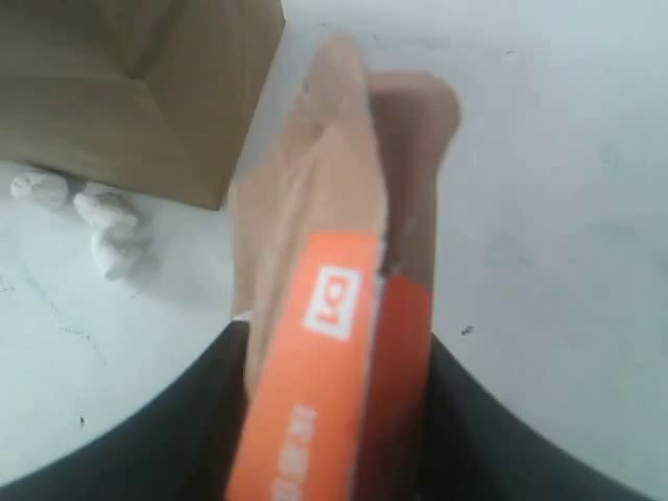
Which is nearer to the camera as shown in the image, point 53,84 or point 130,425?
point 130,425

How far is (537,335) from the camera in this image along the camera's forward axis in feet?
0.924

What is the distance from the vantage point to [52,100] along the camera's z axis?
0.196 meters

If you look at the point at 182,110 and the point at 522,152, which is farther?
the point at 522,152

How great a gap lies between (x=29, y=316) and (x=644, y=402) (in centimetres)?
33.3

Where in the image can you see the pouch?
[334,240]

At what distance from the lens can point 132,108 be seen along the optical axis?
0.627ft

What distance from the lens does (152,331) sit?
28.4 cm

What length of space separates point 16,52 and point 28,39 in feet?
0.042

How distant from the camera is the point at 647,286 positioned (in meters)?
0.290

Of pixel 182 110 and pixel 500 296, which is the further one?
pixel 500 296

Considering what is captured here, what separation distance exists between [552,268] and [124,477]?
0.905ft

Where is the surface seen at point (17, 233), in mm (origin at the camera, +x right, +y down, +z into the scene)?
(-183, 3, 301)

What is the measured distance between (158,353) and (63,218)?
100 millimetres

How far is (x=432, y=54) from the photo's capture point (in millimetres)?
339

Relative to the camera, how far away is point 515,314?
0.936ft

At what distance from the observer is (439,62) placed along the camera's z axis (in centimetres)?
33.7

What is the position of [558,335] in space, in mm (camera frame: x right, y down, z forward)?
(123, 58, 282)
